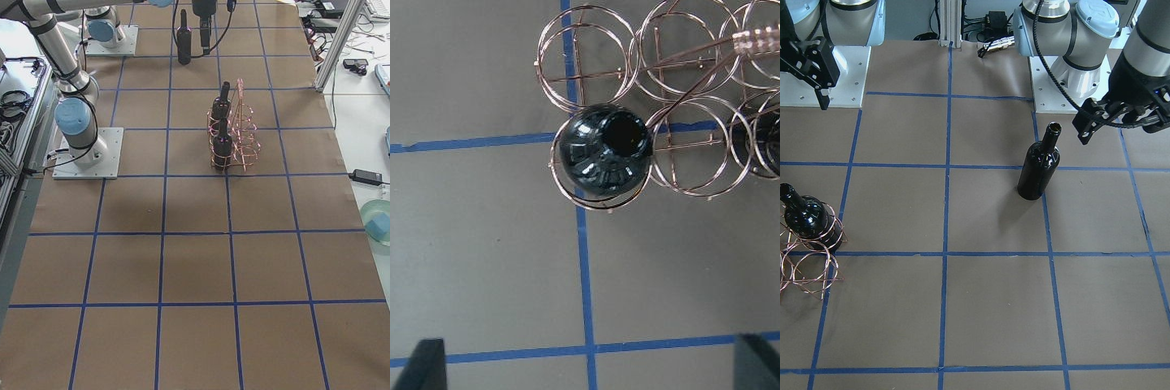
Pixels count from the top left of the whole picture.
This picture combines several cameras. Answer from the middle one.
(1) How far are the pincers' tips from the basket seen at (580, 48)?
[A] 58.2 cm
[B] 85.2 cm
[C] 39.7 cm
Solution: [C]
